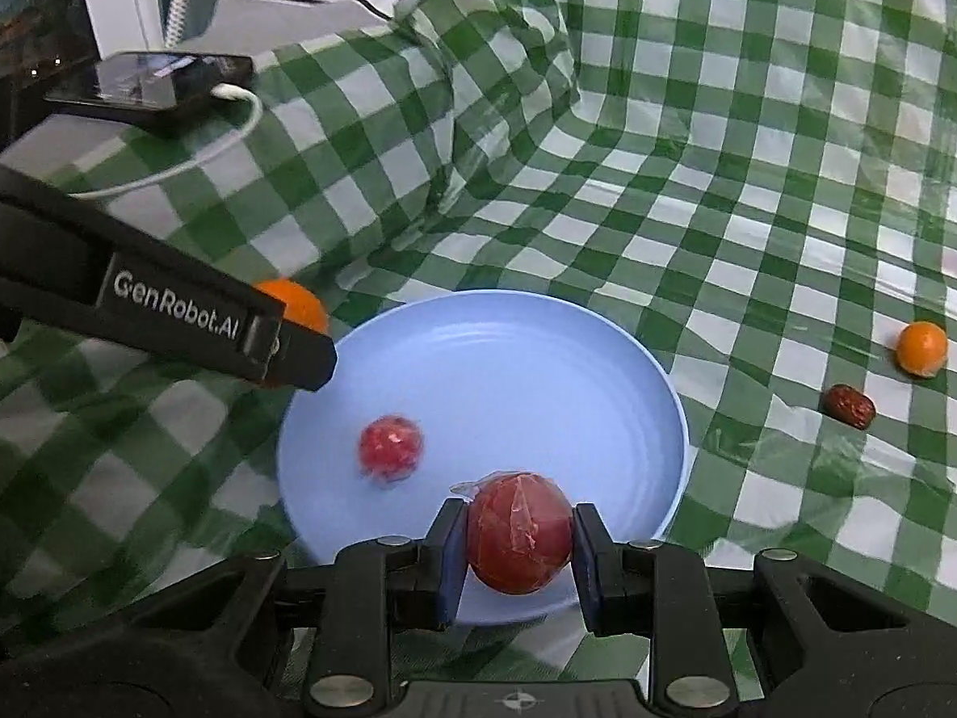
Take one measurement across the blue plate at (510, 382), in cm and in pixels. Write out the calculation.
Physical size ≈ 20.0 cm
Opposite edges: (281, 433), (681, 406)
Size in the image = √((681 - 281)² + (433 - 406)²) = 401 px
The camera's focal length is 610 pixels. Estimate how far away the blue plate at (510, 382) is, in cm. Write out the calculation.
Depth = focal length × physical size / size in the image = 610 × 20.0 / 401 = 30.4 cm
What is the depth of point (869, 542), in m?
0.258
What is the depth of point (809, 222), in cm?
44.4
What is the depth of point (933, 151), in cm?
40.8
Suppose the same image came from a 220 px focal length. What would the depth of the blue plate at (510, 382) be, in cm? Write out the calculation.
Depth = focal length × physical size / size in the image = 220 × 20.0 / 401 = 11.0 cm
